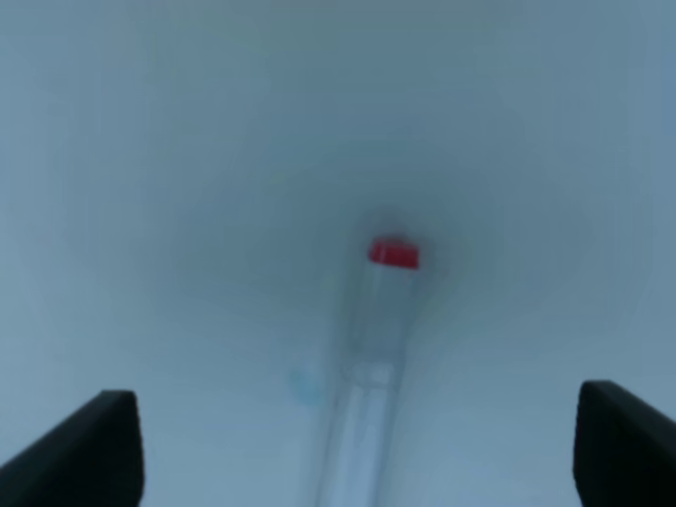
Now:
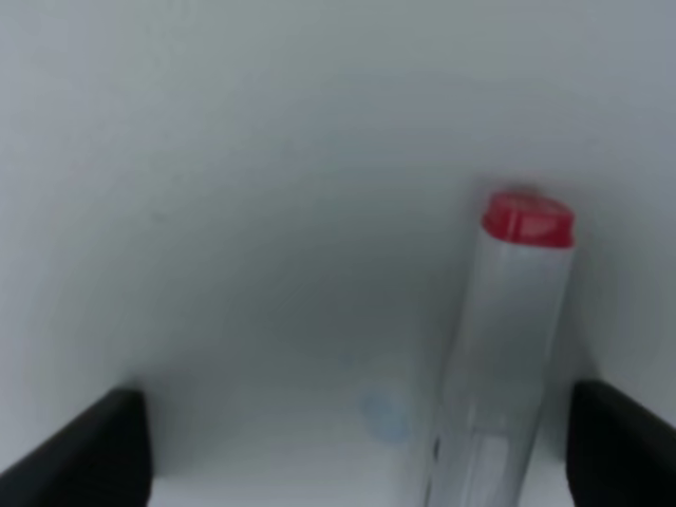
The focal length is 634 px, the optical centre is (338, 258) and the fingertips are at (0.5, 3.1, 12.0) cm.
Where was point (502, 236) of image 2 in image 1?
[377, 261]
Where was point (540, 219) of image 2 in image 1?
[399, 251]
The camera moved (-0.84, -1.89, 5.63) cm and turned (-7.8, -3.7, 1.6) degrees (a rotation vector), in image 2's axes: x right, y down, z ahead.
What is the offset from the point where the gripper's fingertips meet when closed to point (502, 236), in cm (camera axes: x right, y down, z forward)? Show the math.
Match in image 1: (377, 261)
Lens distortion: small
With the camera's turn undone = (377, 261) rotated by (7.8, 3.7, -1.6) degrees = (418, 172)
Disparity in x = 418 - 502 = -84 px
Pixels from centre = 418 - 338 = 80 px
Depth = (focal length × move right - pixels from centre × move ahead) / disparity = (634 × (-0.84) - 80 × 5.63) / (-84) = (-532.56 - 450.4) / (-84) = -982.96 / (-84) = 11.7 cm
Right of the camera = (x - centre x) × depth / focal length = (502 - 338) × 11.7 / 634 = 3.0 cm
Down from the camera = (y - centre y) × depth / focal length = (236 - 258) × 11.7 / 634 = -0.4 cm
Offset = (right, down, depth) - fingertips = (3.0, -0.4, 11.7) - (0.5, 3.1, 12.0) = (2.5, -3.5, -0.3) cm
Between the fingers? no
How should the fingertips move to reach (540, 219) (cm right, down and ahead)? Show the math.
Match in image 1: (399, 251)
Lens distortion: small
With the camera's turn undone = (399, 251) rotated by (7.8, 3.7, -1.6) degrees = (440, 161)
Disparity in x = 440 - 540 = -100 px
Pixels from centre = 440 - 338 = 102 px
Depth = (focal length × move right - pixels from centre × move ahead) / disparity = (634 × (-0.84) - 102 × 5.63) / (-100) = (-532.56 - 574.26) / (-100) = -1106.82 / (-100) = 11.1 cm
Right of the camera = (x - centre x) × depth / focal length = (540 - 338) × 11.1 / 634 = 3.5 cm
Down from the camera = (y - centre y) × depth / focal length = (219 - 258) × 11.1 / 634 = -0.7 cm
Offset = (right, down, depth) - fingertips = (3.5, -0.7, 11.1) - (0.5, 3.1, 12.0) = (3.0, -3.8, -0.9) cm
Between the fingers? no
